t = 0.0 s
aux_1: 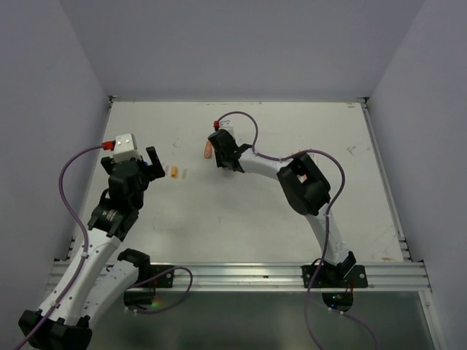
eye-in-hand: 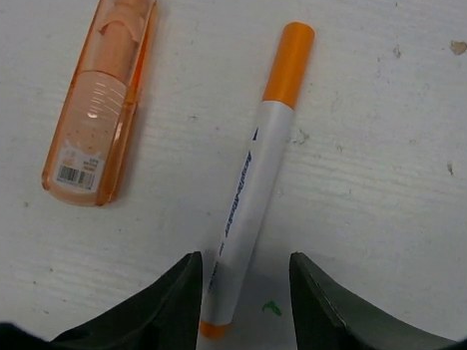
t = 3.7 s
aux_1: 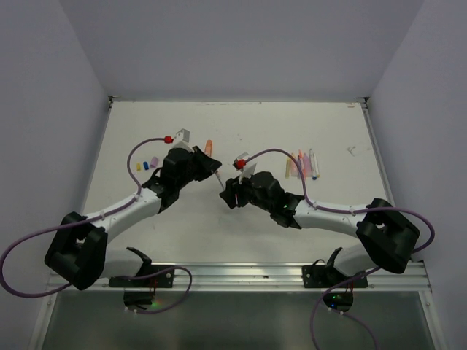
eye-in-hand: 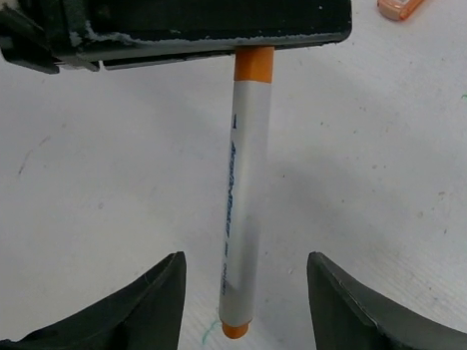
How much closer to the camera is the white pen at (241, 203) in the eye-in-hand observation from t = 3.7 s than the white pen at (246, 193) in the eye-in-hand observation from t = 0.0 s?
0.9 inches
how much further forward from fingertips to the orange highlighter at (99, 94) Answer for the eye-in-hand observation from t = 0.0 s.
1.4 inches
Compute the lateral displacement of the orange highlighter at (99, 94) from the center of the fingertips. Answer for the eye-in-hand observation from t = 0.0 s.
2.1 inches left
